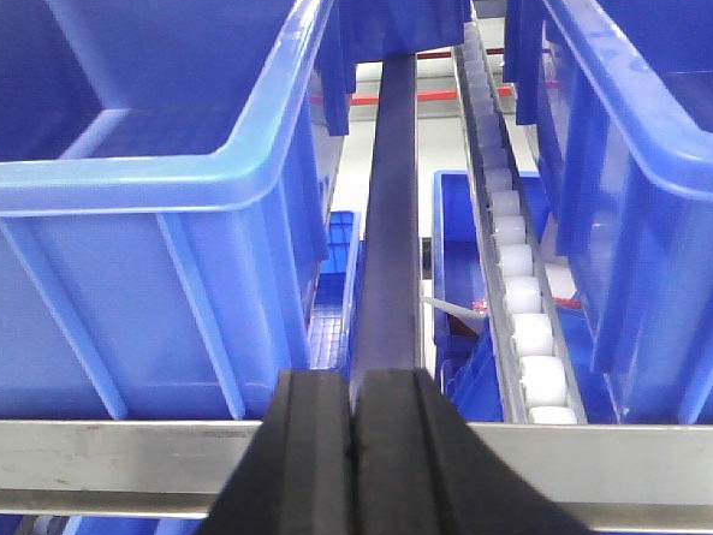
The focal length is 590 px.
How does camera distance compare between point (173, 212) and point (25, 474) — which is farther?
point (25, 474)

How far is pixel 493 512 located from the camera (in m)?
0.07

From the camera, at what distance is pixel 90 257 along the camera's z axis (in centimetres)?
25.4

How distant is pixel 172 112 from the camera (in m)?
0.65

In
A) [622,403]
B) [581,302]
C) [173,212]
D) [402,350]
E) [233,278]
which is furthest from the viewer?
[581,302]

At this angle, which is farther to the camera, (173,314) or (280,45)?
(280,45)

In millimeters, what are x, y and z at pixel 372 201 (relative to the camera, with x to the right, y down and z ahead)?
(12, -50, 450)

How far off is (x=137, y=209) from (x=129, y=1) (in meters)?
0.49

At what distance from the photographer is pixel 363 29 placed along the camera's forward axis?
65.4cm

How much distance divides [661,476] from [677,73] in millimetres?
447

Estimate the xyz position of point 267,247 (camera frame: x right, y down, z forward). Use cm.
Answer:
(-4.1, -0.9, 27.1)

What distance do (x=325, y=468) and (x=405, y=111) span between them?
1.666 feet

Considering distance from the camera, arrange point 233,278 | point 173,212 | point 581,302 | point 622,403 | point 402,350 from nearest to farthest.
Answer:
point 173,212 < point 233,278 < point 622,403 < point 402,350 < point 581,302

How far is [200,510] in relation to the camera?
14.01 inches

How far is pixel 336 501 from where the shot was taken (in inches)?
3.09

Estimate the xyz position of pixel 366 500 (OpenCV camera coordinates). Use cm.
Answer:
(0.1, 3.1, 8.1)

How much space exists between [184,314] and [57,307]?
0.185 ft

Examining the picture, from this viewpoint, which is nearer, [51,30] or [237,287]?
[237,287]

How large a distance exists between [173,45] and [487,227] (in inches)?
15.94

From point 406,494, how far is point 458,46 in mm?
683

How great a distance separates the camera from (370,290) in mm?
376

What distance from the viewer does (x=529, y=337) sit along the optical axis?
1.214 ft

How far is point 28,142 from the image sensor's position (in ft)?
1.92
